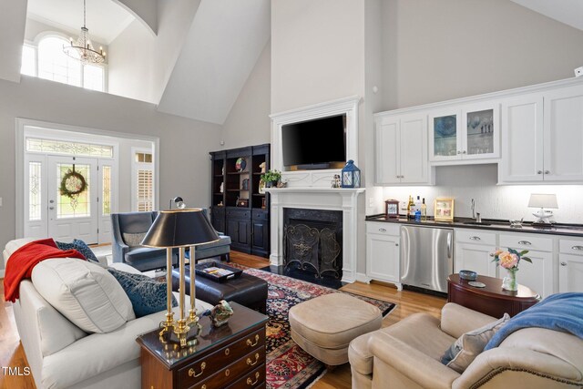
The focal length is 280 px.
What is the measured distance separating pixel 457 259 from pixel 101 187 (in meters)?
7.90

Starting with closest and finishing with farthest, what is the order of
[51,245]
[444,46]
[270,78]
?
[51,245]
[444,46]
[270,78]

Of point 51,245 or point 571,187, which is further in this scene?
point 571,187

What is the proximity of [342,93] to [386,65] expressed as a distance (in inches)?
37.2

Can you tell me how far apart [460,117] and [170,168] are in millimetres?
5739

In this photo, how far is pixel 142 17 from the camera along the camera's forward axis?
19.6 feet

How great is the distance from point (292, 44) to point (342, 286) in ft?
13.6

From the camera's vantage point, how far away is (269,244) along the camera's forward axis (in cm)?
578

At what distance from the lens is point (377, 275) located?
13.5 feet

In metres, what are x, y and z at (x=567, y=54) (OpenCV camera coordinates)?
(3.19, -1.62, 3.28)

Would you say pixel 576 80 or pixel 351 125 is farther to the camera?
pixel 351 125

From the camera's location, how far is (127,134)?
5816 mm

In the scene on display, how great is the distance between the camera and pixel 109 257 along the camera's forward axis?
235 inches

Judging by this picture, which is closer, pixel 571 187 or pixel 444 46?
pixel 571 187

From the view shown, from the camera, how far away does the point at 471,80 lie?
3.90 meters

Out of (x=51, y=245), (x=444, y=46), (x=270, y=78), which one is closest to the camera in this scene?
(x=51, y=245)

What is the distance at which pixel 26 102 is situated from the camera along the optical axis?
4.64m

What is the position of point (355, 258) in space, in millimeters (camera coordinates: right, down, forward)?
(958, 952, 4242)

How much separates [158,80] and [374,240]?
5566 millimetres

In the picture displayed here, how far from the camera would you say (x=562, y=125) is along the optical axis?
3053 millimetres

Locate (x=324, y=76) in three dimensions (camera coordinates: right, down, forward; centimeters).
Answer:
(54, -190, 460)

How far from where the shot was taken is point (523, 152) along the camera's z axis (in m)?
3.28

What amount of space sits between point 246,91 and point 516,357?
699 centimetres
